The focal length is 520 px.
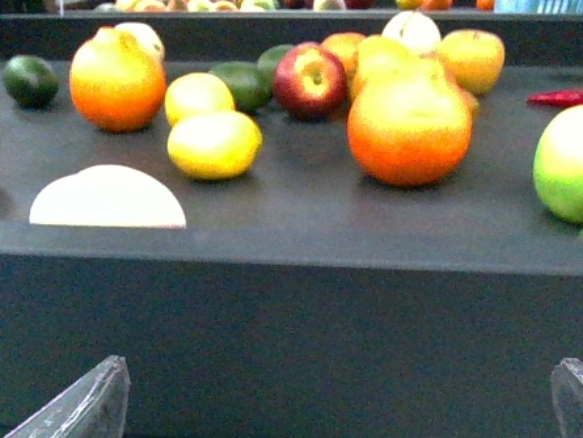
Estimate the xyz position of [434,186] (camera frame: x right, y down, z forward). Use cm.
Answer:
(11.2, -2.5, 41.0)

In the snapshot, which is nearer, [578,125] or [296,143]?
[578,125]

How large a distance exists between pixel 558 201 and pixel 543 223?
1.7 cm

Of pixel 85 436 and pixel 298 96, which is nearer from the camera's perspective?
pixel 85 436

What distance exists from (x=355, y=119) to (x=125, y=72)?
254 mm

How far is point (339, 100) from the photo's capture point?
0.575m

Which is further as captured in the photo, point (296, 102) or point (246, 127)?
point (296, 102)

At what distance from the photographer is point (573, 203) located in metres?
0.335

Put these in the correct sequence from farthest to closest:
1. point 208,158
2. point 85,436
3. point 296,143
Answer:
1. point 296,143
2. point 208,158
3. point 85,436

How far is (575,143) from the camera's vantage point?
33.3cm

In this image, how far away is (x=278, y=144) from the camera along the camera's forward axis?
1.676ft

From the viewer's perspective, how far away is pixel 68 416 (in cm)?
7.7

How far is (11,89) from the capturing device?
64.0cm

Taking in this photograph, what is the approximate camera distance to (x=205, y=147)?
42.0 cm

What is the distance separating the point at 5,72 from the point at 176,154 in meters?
0.343

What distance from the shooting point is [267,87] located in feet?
1.942

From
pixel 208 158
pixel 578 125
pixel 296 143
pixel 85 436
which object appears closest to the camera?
pixel 85 436

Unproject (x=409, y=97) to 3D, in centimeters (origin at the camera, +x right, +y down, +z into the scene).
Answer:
(8.7, -8.9, 39.3)

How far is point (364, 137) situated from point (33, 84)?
43.6 cm

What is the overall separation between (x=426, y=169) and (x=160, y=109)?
0.340 m

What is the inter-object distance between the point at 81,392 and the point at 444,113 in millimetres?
357

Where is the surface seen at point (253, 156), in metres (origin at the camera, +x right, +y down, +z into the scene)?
(-0.032, -0.052, 0.447)

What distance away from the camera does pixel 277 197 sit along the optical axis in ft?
1.329
